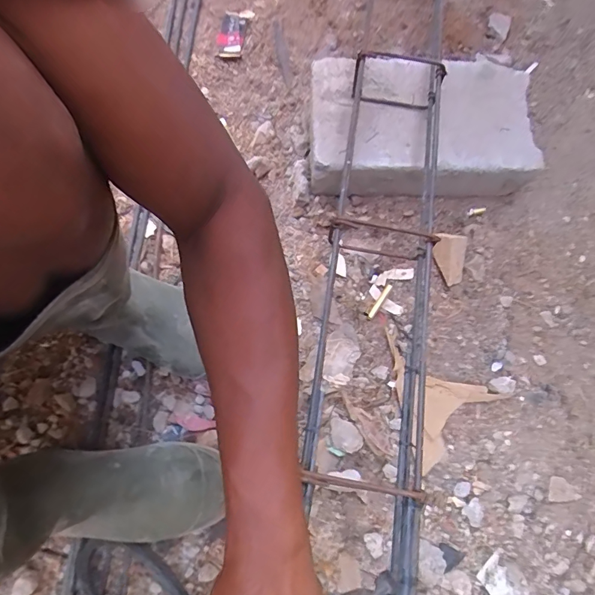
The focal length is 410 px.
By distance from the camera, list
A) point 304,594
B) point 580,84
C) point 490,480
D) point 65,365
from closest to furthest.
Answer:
point 304,594 < point 490,480 < point 65,365 < point 580,84

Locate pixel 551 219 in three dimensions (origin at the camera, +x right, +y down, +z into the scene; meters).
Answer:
(0.374, -0.115, 0.604)

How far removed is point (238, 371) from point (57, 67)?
7.38 inches

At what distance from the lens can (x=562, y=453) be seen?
50.9cm

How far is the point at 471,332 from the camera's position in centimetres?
56.6

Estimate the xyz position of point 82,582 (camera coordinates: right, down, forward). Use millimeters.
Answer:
(-242, 321, 466)

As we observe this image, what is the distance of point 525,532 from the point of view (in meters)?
0.480

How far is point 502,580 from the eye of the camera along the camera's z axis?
1.501ft

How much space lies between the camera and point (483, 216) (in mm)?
608

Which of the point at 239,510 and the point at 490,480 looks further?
the point at 490,480

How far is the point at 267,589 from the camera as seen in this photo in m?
0.253

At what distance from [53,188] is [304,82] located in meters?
0.638

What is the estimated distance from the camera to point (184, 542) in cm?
48.7

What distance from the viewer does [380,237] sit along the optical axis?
617 millimetres

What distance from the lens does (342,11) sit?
2.434ft

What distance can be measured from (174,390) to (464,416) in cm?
38.1

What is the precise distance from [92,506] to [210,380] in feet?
0.752

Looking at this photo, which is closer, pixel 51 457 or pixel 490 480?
pixel 51 457

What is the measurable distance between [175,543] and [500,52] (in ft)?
2.804

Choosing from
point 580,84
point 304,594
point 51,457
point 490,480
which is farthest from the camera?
point 580,84

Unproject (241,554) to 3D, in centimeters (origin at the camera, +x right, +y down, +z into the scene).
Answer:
(-3.5, 16.3, 25.9)

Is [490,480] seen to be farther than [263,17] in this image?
No

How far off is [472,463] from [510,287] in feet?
0.805
